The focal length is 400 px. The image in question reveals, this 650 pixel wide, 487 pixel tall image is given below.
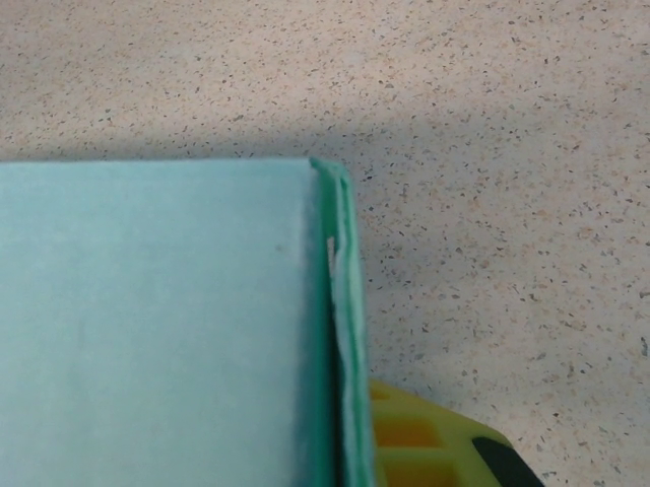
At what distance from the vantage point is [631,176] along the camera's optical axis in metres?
0.201

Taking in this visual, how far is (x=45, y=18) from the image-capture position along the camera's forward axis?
14.19 inches

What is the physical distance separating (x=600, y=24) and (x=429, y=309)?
21.1cm

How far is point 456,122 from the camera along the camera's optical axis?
0.234 m

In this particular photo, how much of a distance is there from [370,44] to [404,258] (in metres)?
0.160

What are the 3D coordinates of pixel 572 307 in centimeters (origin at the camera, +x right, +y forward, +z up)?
(11.3, 18.2, -2.8)

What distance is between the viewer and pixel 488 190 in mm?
212

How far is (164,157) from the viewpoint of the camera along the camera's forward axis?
26.6 cm

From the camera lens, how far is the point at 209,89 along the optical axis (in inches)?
11.13

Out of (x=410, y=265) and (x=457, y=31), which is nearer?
(x=410, y=265)

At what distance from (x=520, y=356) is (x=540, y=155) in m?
0.110

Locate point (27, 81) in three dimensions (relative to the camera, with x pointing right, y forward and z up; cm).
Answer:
(-24.9, 32.8, 13.8)

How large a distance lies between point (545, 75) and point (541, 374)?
174 mm

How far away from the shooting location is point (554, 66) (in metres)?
0.236

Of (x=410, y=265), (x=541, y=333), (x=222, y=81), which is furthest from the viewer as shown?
(x=222, y=81)

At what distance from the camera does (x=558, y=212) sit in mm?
201

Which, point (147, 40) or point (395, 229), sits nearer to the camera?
point (395, 229)

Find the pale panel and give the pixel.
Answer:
(152, 325)

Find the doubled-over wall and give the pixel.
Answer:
[341, 335]
